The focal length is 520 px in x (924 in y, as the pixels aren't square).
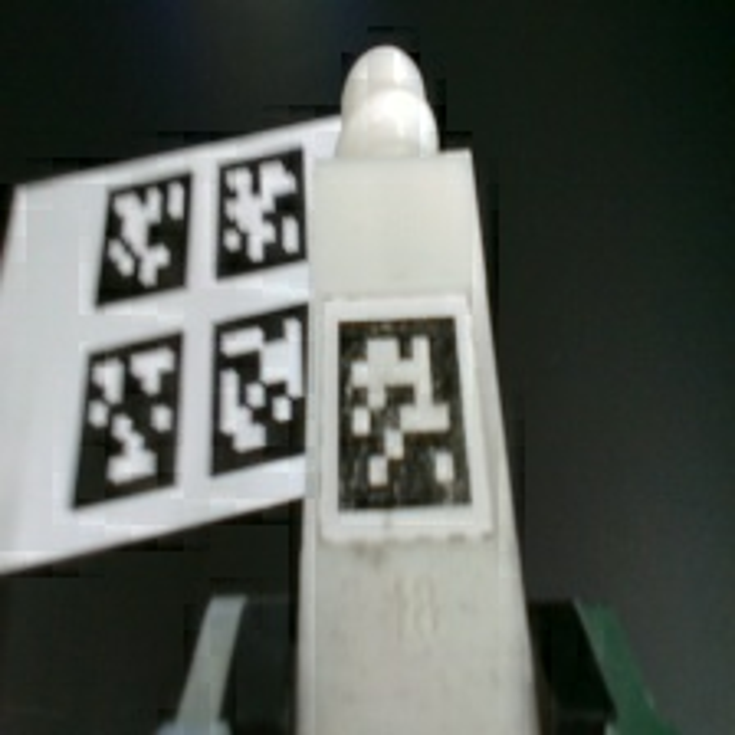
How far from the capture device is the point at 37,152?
0.970ft

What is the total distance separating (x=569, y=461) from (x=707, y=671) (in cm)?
6.2

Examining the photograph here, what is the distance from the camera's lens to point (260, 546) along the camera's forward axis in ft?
0.685

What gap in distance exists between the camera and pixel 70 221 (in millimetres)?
275

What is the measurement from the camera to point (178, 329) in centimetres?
24.6

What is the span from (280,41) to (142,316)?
13.1 centimetres

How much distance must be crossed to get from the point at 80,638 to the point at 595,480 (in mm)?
207

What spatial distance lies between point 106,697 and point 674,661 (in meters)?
0.209

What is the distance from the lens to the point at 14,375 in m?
0.245

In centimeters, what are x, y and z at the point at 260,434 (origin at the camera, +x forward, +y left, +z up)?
(22.5, 4.9, -1.8)

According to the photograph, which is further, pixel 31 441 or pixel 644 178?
pixel 644 178

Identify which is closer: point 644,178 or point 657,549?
point 657,549

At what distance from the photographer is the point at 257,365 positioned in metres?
0.237

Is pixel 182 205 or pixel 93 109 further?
pixel 93 109

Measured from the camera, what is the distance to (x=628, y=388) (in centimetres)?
22.2

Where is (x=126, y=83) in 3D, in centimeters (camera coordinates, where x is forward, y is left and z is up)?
(31.2, 14.8, 9.4)

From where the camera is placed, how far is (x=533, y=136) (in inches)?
10.84

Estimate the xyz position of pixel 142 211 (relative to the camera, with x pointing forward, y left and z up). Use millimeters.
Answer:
(273, 121, 44)

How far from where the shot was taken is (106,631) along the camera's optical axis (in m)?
0.203

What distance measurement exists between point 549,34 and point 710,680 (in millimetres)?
208

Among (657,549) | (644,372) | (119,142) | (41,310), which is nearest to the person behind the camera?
(657,549)

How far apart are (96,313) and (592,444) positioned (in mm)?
230

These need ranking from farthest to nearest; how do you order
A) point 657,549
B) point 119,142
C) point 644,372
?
point 119,142
point 644,372
point 657,549
